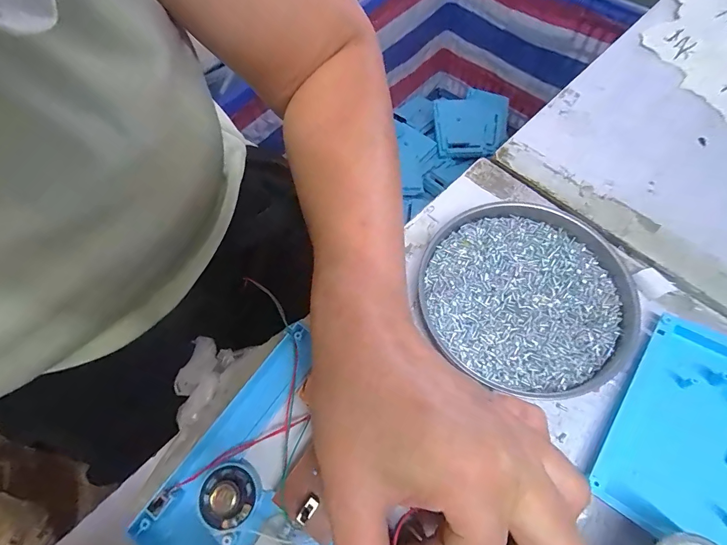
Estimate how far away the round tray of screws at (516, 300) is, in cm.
25.9
